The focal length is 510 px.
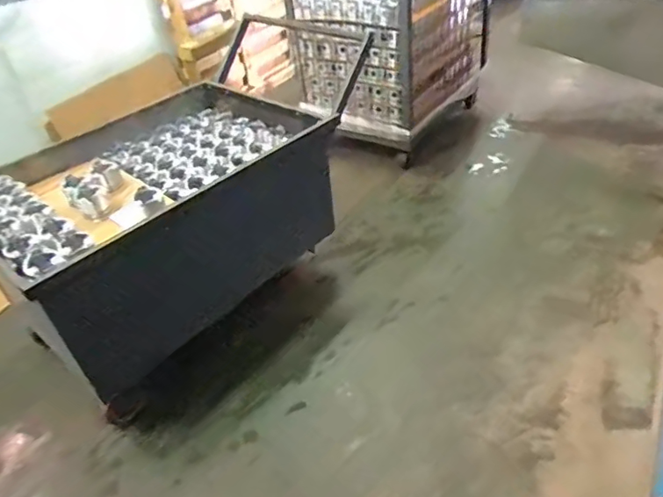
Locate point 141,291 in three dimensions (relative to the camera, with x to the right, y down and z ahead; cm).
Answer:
(-57.4, 12.9, 154.7)

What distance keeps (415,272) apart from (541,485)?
89.5 cm

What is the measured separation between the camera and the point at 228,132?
6.558 ft

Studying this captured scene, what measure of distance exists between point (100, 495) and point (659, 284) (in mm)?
2026

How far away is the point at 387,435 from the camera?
154.7 cm

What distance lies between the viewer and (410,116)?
2.60 meters

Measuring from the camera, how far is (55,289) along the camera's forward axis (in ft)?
4.38

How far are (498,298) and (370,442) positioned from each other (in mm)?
700

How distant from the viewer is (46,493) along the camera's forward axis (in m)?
1.57

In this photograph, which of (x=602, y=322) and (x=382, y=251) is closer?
(x=602, y=322)

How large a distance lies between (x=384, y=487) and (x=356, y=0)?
206.2 cm

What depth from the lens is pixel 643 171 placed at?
2404 mm

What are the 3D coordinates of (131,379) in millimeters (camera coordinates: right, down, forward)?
(-672, 441, 1717)

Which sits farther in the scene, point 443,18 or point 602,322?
point 443,18

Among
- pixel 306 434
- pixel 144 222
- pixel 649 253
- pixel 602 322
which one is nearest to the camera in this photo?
pixel 144 222

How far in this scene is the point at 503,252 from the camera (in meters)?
2.01

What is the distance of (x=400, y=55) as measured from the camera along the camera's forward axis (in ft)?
7.97

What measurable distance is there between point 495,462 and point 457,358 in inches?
14.25

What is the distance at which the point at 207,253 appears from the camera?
1.62 metres

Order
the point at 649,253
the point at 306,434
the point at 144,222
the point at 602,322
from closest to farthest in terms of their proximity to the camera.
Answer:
the point at 144,222, the point at 306,434, the point at 602,322, the point at 649,253

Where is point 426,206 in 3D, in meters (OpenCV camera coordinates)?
(0.445, -0.196, 2.375)

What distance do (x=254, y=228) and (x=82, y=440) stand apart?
2.926 ft

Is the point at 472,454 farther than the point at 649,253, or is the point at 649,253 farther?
the point at 649,253
